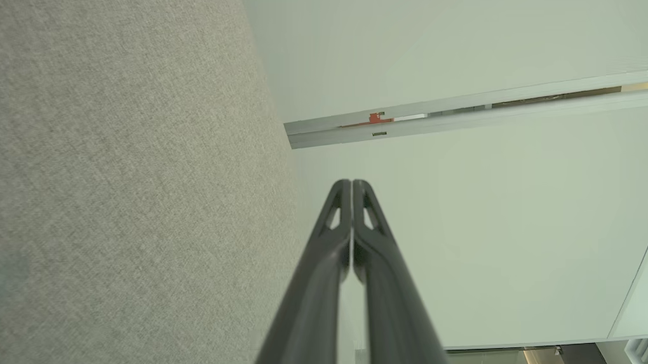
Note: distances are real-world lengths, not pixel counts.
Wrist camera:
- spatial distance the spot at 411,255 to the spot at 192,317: 84.6 centimeters
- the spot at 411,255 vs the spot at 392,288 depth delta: 90.0 centimeters
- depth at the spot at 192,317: 21.7 centimeters
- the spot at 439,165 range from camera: 78.1 centimeters
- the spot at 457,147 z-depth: 74.5 centimeters
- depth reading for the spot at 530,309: 101.6 centimeters
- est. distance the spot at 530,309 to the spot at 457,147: 70.3 centimeters
